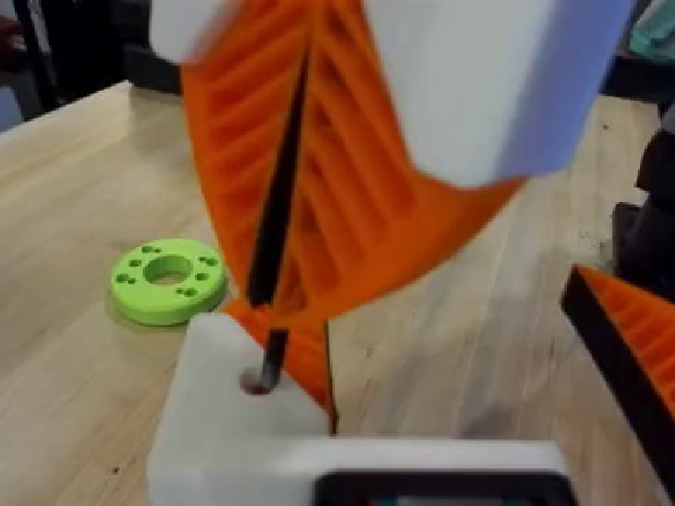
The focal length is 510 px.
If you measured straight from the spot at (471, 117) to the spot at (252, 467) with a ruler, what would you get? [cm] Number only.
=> 6.6
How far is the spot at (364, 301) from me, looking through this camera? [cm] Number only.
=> 11.3
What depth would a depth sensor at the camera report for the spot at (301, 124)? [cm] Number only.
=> 12.0
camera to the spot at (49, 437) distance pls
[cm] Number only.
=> 30.3
